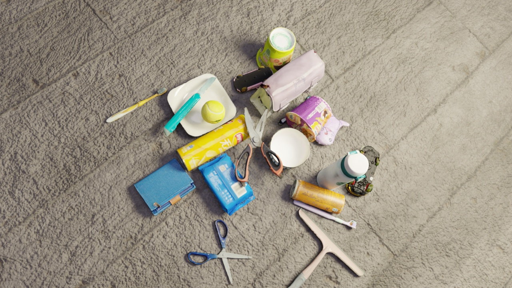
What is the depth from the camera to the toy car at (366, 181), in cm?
107.8
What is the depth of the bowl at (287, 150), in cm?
104.7
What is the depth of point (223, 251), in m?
0.964
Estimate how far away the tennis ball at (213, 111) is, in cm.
100.9
